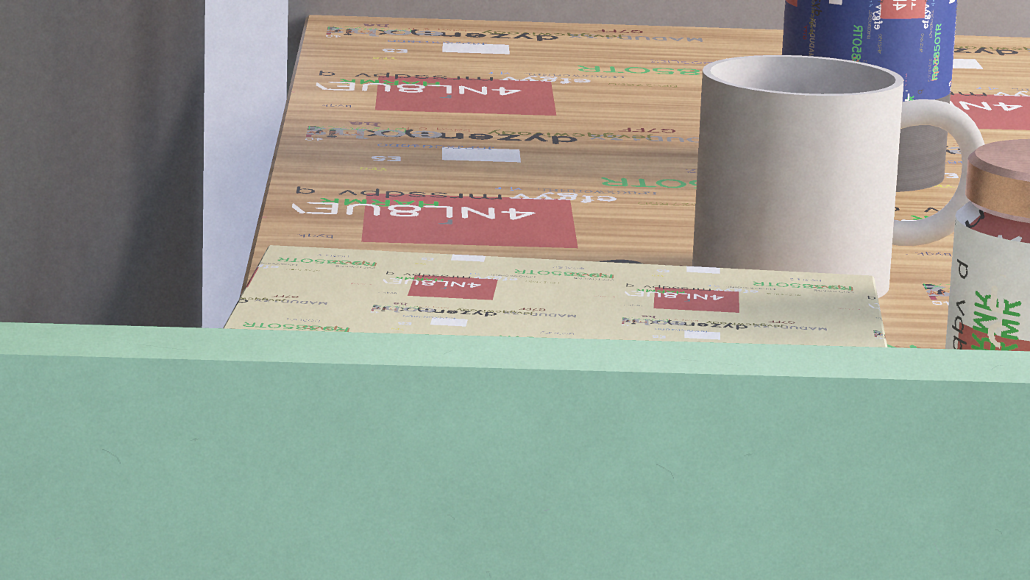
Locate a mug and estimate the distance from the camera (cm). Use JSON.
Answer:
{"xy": [811, 166], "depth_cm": 116.3}

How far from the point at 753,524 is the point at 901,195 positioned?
81.8 cm

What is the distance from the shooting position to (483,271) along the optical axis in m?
0.975

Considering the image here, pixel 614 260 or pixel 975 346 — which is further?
pixel 614 260

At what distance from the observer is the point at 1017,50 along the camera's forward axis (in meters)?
1.700

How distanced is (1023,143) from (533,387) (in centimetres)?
44.1

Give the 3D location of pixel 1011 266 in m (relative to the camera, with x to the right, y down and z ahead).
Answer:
(0.148, -0.007, 0.923)

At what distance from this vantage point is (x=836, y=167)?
1.165 meters

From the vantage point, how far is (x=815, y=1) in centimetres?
135.3

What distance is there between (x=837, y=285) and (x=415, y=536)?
0.437 m

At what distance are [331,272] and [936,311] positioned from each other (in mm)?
304

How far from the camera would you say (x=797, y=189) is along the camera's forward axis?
1.165m

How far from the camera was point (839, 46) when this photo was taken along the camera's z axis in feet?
4.429

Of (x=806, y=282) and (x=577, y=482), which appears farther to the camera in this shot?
(x=806, y=282)

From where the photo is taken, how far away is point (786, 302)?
0.953 metres

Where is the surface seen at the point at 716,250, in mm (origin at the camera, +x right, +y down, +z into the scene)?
(77, -15, 1188)

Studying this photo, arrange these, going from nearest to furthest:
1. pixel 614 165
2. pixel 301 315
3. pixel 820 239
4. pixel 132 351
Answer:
1. pixel 132 351
2. pixel 301 315
3. pixel 820 239
4. pixel 614 165

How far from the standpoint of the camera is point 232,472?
0.552m
